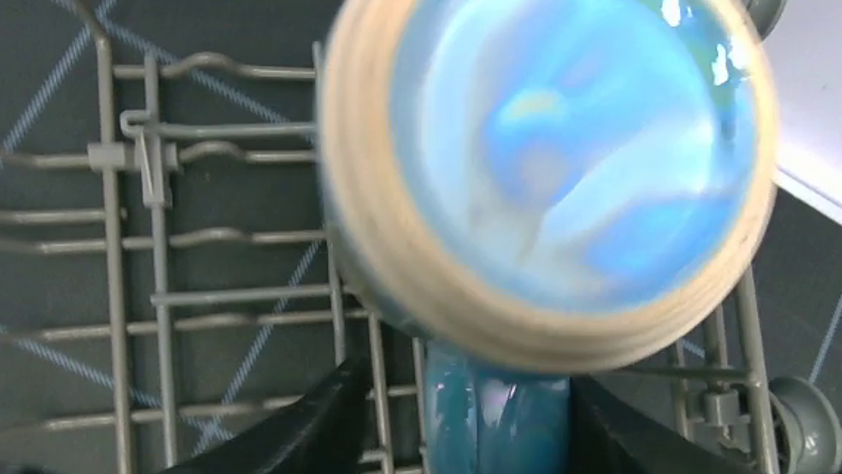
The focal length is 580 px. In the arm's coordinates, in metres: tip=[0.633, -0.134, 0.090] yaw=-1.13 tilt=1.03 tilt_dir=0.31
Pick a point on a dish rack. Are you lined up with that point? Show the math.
Dish rack: at (146, 152)
Going straight down, the gripper lands at: (456, 374)
Gap right in the image ≈ -0.096 m
Gap up in the image ≈ 0.075 m
Image right, in the arm's axes = (cos(yaw), sin(yaw)) = (cos(-1.13), sin(-1.13)) = (0.427, -0.904)
Image up, in the arm's axes = (-sin(yaw), cos(yaw)) = (0.904, 0.427)
Move = gap right * image right + gap up * image up = -0.096 * (0.427, -0.904) + 0.075 * (0.904, 0.427) = (0.027, 0.119) m
Target = tip + move = (0.633, -0.134) + (0.027, 0.119) = (0.660, -0.015) m
Distance to move = sqrt(0.027^2 + 0.119^2) = 0.122 m
Lined up (within 0.02 m)? 0.122 >= 0.02, so no
